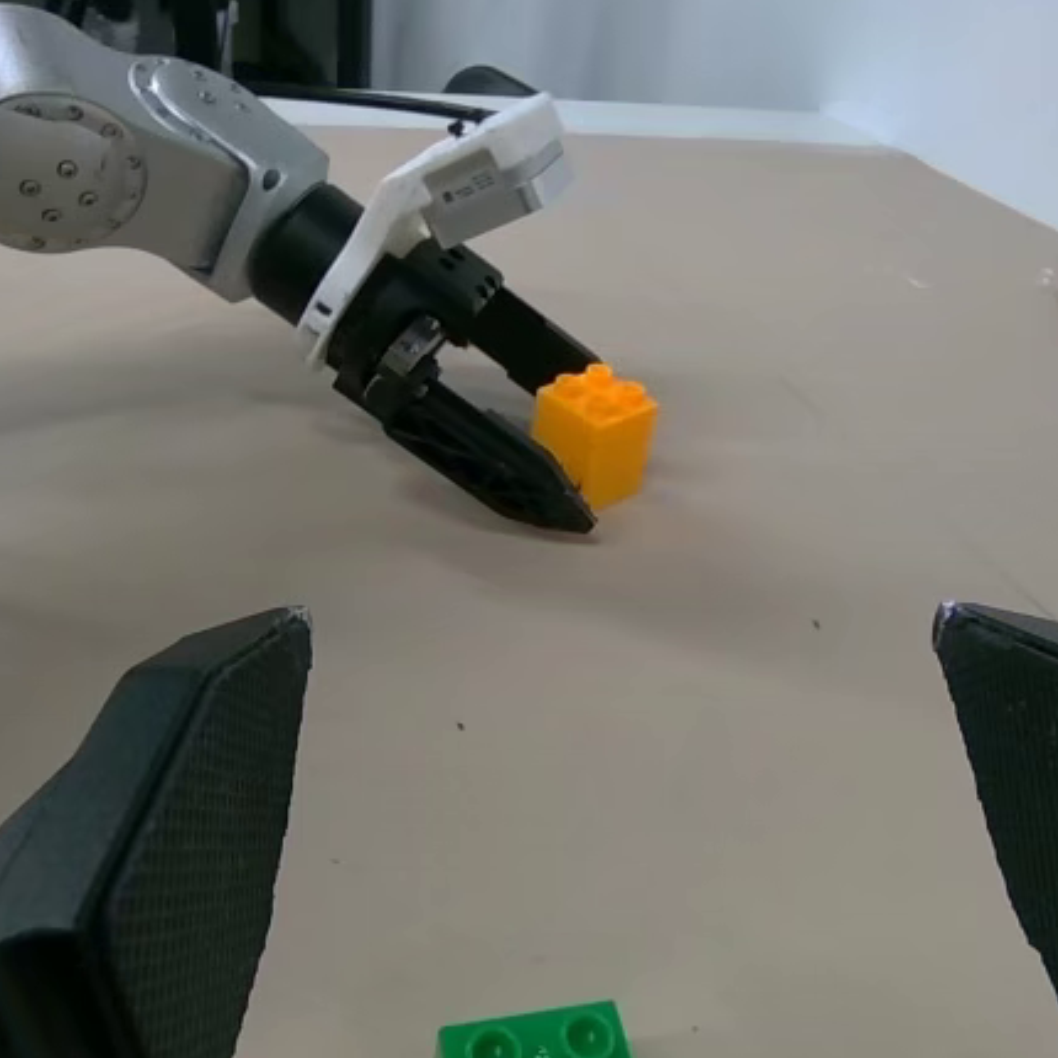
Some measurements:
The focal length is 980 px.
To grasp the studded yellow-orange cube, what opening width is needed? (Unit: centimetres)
3.8

